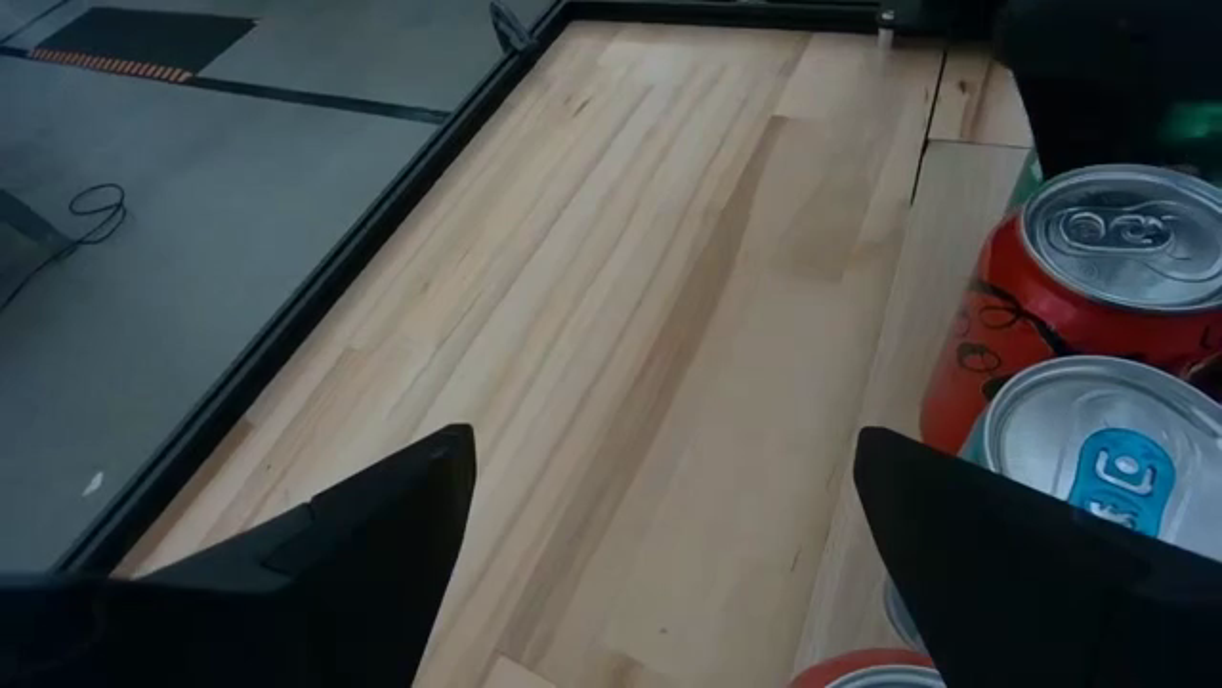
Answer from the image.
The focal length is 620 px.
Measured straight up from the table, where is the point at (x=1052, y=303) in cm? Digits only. 16.1
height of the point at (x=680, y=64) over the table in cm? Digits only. 0.0
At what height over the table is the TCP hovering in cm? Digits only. 21.2
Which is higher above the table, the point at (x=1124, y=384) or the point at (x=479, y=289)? point at (x=1124, y=384)
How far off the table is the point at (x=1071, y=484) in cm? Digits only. 17.8
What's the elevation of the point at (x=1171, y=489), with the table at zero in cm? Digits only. 17.8
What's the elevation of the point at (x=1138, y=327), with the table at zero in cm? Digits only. 16.2
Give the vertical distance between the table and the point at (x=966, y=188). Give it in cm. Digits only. 4.5
